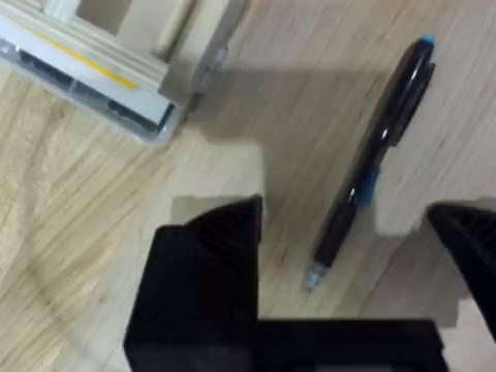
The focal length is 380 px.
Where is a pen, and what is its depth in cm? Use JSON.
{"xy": [401, 98], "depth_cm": 19.4}
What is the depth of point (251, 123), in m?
0.201
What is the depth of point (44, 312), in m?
0.207
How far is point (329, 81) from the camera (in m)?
0.200
